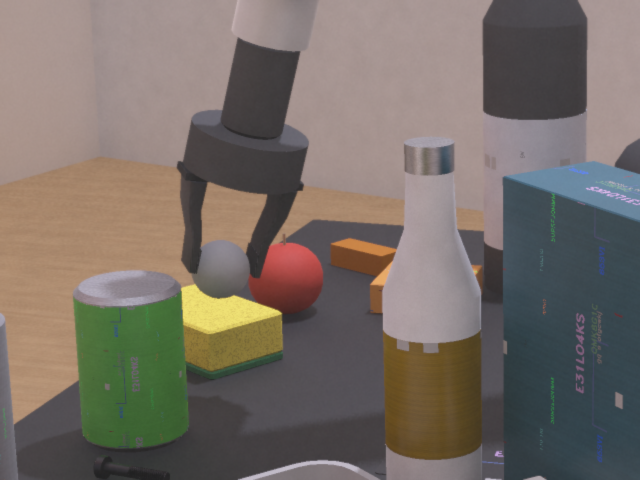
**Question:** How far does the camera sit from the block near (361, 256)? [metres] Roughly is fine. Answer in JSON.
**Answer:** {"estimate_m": 1.6}

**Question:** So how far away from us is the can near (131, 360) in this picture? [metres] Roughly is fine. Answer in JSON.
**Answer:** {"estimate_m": 1.2}

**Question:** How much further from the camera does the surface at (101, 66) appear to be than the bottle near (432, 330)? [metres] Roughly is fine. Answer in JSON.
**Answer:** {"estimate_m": 5.1}

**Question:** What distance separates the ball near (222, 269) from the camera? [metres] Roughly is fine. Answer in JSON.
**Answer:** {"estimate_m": 1.3}

